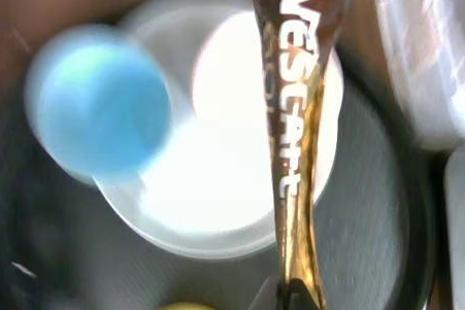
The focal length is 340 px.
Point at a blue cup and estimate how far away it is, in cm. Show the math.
Location: (96, 94)
Endpoints: (48, 152), (147, 54)
Span in the image = √((147 − 48)² + (152 − 54)²) = 139 px
Physical span ≈ 7.9 cm
Depth = focal length × physical span ÷ span in the image = 340 × 7.9 ÷ 139 = 19.3 cm
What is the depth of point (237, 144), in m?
0.18
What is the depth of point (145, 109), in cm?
18.2
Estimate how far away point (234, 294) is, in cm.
27.5
